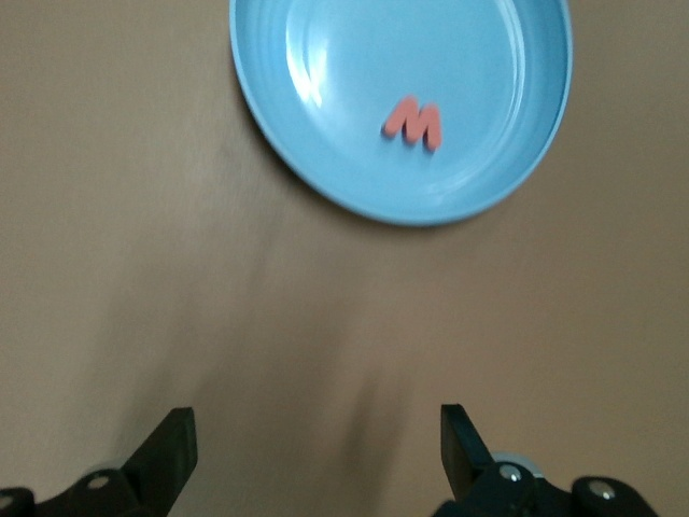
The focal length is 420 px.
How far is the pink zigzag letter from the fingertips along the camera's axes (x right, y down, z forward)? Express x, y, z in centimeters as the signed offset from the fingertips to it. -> [5.5, -13.9, 7.8]
